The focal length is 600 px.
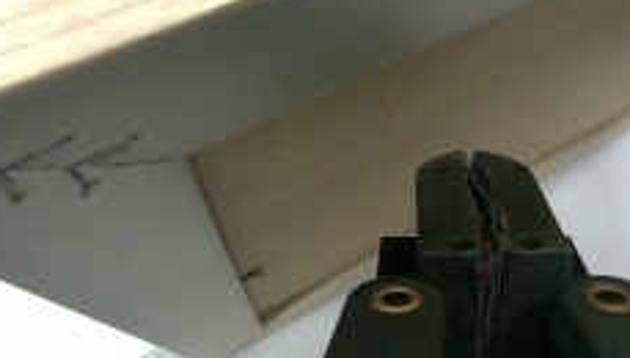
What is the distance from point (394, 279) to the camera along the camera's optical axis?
7.6 cm

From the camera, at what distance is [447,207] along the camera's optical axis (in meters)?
0.090

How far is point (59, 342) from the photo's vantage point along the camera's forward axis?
24.5 cm

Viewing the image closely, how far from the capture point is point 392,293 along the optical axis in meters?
0.074

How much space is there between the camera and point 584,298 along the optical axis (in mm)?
68

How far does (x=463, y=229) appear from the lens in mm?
83

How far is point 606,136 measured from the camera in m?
0.254

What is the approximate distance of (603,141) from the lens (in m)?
0.258

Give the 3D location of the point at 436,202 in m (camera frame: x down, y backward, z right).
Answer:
(0.004, -0.091, 0.019)

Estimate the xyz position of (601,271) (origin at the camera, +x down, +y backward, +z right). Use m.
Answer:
(0.037, -0.224, 0.114)

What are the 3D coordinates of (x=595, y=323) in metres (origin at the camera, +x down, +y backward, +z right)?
(0.016, -0.063, 0.032)

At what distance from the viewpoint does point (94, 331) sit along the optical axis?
24.4cm
